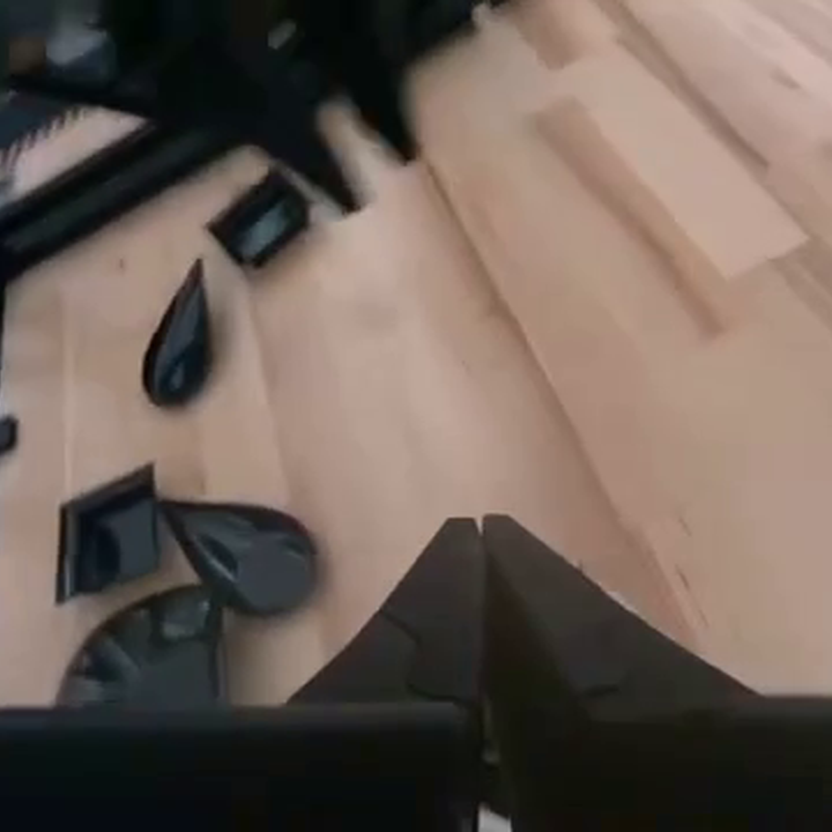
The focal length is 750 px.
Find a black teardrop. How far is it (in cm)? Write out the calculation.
Pixel: (248, 546)
Opposite edges: (236, 610), (240, 504)
Size in pixels = √((240 − 236)² + (610 − 504)²) = 106 px
True size ≈ 5.0 cm
Distance from the camera = focal length × true size / size in pixels = 750 × 5.0 / 106 = 35.4 cm
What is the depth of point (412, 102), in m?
0.507
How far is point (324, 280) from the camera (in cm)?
44.8
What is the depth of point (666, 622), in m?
0.279
